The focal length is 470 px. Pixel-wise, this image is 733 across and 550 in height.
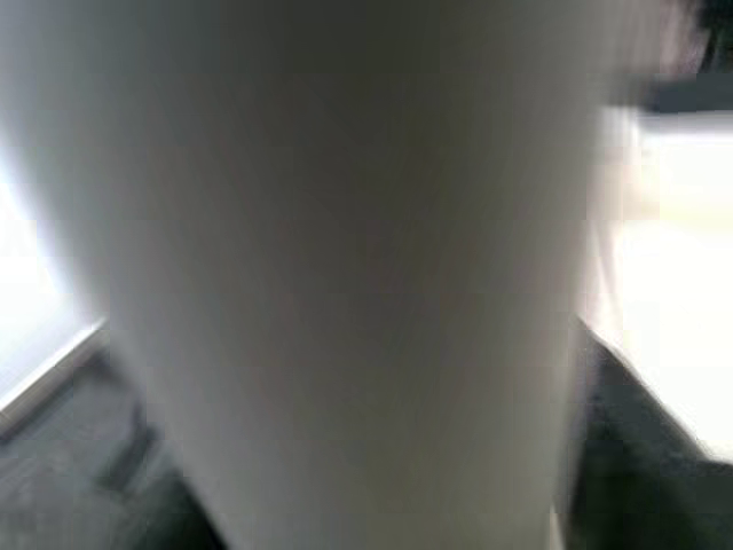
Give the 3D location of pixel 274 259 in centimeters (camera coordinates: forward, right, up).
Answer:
(4.3, -0.9, 0.1)

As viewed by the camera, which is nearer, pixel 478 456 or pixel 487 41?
pixel 487 41

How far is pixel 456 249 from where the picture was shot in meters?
0.046

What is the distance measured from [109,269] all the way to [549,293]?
0.044 meters

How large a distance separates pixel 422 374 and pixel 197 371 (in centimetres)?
2.4

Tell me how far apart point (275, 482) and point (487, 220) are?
0.038m

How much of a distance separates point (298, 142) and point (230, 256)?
0.039 ft

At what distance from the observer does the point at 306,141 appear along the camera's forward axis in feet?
0.131

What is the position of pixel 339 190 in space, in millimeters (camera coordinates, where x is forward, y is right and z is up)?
(41, -2, 7)

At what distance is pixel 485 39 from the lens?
0.125ft

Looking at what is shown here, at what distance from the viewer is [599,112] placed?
0.134 ft

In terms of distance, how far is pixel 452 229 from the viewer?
0.045m

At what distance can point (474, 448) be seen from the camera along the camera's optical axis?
59 mm

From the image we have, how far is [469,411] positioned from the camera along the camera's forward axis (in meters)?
0.056

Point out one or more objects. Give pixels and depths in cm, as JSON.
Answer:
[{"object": "leg", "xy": [345, 276], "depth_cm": 4.5}]

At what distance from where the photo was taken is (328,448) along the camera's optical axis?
2.04 inches
